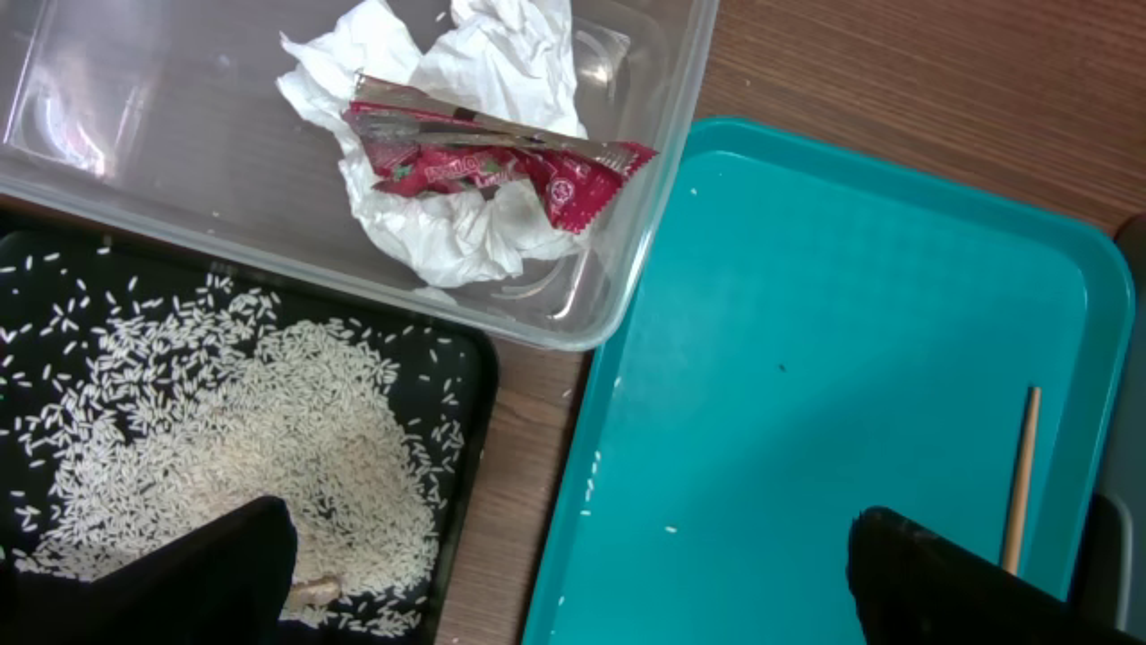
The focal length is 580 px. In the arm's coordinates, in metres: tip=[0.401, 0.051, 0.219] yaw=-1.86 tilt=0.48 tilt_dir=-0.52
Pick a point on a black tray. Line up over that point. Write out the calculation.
Black tray: pixel (172, 269)
Spot straight below the gripper: (524, 391)
Offset right in the picture: about -0.180 m
Offset up in the picture: about 0.063 m
Picture right, in the arm's axes = (cos(yaw), sin(yaw)) = (cos(-1.86), sin(-1.86)) = (-0.285, -0.958)
Picture up, in the arm's axes = (-sin(yaw), cos(yaw)) = (0.958, -0.285)
Move = offset right * picture right + offset up * picture up = -0.180 * (-0.285, -0.958) + 0.063 * (0.958, -0.285) = (0.112, 0.154) m
New position = tip + move = (0.401, 0.051) + (0.112, 0.154) = (0.513, 0.205) m
Length of the move = sqrt(0.112^2 + 0.154^2) = 0.190 m
Already lined up (within 0.02 m)? 0.190 >= 0.02, so no
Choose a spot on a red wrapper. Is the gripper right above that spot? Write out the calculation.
Red wrapper: pixel (443, 149)
Spot straight below the gripper: (524, 391)
Offset right in the picture: about -0.037 m
Offset up in the picture: about 0.111 m
Picture right, in the arm's axes = (cos(yaw), sin(yaw)) = (cos(-1.86), sin(-1.86)) = (-0.285, -0.958)
Picture up, in the arm's axes = (-sin(yaw), cos(yaw)) = (0.958, -0.285)
Move = offset right * picture right + offset up * picture up = -0.037 * (-0.285, -0.958) + 0.111 * (0.958, -0.285) = (0.117, 0.004) m
New position = tip + move = (0.401, 0.051) + (0.117, 0.004) = (0.518, 0.055) m
Length of the move = sqrt(0.117^2 + 0.004^2) = 0.117 m
Lined up (within 0.02 m)? 0.117 >= 0.02, so no
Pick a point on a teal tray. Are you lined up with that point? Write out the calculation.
Teal tray: pixel (865, 298)
Spot straight below the gripper: (524, 391)
Offset right in the picture: about 0.197 m
Offset up in the picture: about 0.053 m
Picture right, in the arm's axes = (cos(yaw), sin(yaw)) = (cos(-1.86), sin(-1.86)) = (-0.285, -0.958)
Picture up, in the arm's axes = (-sin(yaw), cos(yaw)) = (0.958, -0.285)
Move = offset right * picture right + offset up * picture up = 0.197 * (-0.285, -0.958) + 0.053 * (0.958, -0.285) = (-0.005, -0.204) m
New position = tip + move = (0.401, 0.051) + (-0.005, -0.204) = (0.396, -0.153) m
Length of the move = sqrt((-0.005)^2 + (-0.204)^2) = 0.204 m
Lined up (within 0.02 m)? 0.204 >= 0.02, so no
